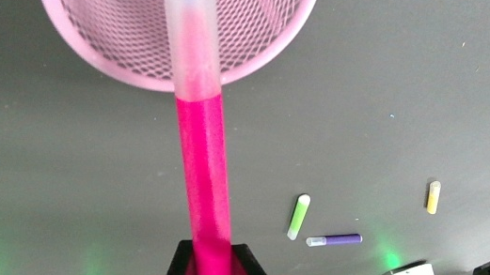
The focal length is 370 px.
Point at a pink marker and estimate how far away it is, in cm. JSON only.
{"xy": [191, 11], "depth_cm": 10.7}
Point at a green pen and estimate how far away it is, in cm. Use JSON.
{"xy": [304, 201], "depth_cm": 48.8}
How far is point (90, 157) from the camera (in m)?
0.315
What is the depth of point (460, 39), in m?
0.317
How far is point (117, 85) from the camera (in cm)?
26.1
